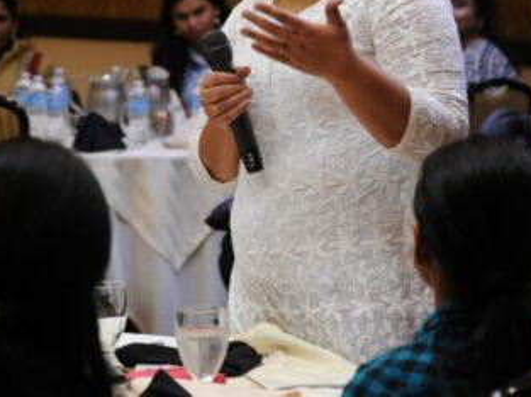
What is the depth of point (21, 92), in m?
6.20
